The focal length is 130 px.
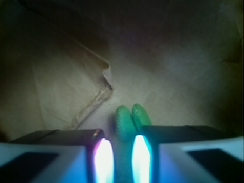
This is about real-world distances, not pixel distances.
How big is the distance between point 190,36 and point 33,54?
0.11 m

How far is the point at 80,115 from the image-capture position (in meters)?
0.09

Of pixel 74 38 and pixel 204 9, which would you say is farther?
pixel 74 38

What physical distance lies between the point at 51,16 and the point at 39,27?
1.2cm

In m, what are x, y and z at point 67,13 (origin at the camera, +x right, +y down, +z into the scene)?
(-0.036, -0.059, 0.090)

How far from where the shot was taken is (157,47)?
0.312 feet

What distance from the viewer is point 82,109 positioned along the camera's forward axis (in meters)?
0.09

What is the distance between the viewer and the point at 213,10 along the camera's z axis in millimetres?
60

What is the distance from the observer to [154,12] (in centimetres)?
7.7

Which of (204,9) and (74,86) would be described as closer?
(204,9)

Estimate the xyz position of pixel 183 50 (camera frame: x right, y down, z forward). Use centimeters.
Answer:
(4.9, -3.2, 9.0)

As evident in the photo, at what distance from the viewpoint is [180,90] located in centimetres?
10.8

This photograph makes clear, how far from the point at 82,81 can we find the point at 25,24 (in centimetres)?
6.3

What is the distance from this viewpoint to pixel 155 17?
0.262 feet

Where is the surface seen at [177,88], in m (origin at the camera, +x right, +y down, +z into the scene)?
(0.054, -0.005, 0.108)

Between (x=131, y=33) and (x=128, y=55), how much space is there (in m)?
0.02

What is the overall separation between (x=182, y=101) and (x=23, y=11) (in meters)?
0.15

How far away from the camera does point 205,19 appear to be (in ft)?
0.22

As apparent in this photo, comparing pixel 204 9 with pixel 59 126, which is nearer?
pixel 204 9

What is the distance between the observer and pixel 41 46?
9.0cm

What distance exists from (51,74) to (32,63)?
0.02m
